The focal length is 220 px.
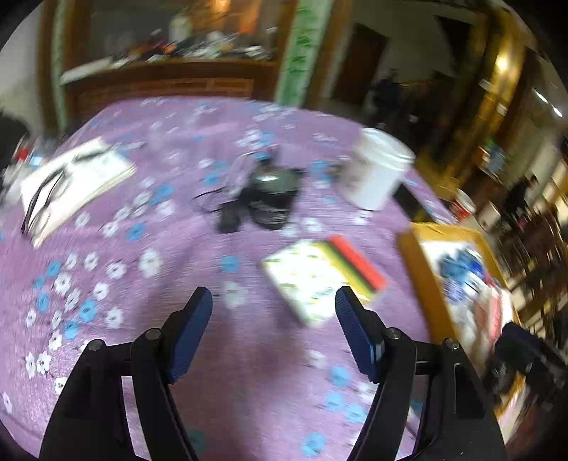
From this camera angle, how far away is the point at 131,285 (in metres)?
0.155

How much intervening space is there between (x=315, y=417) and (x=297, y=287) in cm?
10.7

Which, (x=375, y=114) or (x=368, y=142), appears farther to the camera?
(x=375, y=114)

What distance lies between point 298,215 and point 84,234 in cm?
24.7

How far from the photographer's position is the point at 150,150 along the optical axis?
28.7 centimetres

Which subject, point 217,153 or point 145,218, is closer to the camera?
point 145,218

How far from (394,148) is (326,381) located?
0.914 ft

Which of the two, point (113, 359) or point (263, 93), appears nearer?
point (113, 359)

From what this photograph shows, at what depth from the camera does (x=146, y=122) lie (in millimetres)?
345

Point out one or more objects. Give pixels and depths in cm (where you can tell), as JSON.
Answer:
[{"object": "white tub", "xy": [376, 170], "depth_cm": 24.7}, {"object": "cable", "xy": [266, 199]}, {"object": "white booklet", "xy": [71, 184]}]

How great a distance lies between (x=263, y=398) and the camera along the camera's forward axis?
0.124m

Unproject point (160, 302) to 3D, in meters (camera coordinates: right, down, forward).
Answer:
(-0.091, 0.056, 0.155)

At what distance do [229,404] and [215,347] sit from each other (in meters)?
0.046

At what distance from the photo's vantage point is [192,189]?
246 mm

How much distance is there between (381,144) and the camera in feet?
0.775

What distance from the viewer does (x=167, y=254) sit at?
18.3 centimetres

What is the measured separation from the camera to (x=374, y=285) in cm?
19.4

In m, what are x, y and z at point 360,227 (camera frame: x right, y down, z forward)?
(0.111, -0.006, 0.262)
